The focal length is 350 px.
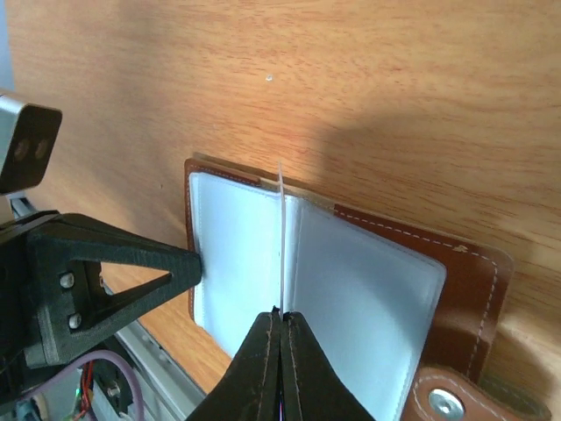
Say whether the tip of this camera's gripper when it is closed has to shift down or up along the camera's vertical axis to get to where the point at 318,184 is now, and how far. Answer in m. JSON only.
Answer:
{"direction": "up", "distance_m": 0.043}

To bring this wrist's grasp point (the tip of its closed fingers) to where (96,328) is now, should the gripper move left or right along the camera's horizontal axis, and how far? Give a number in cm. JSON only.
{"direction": "left", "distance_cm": 8.9}

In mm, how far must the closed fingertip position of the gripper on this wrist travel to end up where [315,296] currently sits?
44

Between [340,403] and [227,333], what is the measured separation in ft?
0.457

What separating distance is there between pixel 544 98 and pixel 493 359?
7.6cm

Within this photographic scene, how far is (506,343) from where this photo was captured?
0.101 metres

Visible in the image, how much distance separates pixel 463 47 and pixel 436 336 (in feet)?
0.287

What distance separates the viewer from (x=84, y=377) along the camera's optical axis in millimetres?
328

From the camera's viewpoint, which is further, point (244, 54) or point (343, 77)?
point (244, 54)

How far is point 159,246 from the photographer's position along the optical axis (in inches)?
7.24

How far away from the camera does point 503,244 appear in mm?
98

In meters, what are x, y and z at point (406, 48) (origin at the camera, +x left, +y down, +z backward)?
(-0.040, -0.050, -0.107)

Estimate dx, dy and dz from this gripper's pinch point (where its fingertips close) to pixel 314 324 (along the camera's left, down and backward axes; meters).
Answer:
(-0.014, 0.013, -0.044)

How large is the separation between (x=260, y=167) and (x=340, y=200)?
44 mm

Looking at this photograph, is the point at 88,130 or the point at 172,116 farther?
the point at 88,130

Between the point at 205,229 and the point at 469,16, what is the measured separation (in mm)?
139

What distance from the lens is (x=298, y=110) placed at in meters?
0.139

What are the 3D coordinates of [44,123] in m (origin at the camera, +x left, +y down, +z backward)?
(0.114, -0.041, -0.166)

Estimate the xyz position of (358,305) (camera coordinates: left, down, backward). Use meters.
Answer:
(-0.029, 0.035, -0.123)

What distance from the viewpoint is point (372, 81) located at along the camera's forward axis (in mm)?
116

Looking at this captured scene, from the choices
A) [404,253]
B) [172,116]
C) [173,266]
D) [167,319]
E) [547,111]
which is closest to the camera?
[547,111]

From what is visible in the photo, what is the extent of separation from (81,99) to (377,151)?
0.898 feet

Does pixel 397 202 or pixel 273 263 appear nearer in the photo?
pixel 397 202

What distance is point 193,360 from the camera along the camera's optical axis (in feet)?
0.766

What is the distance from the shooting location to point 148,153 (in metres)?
0.228

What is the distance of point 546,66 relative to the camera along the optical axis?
85 millimetres

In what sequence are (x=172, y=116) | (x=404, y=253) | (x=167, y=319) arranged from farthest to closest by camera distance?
(x=167, y=319) > (x=172, y=116) > (x=404, y=253)
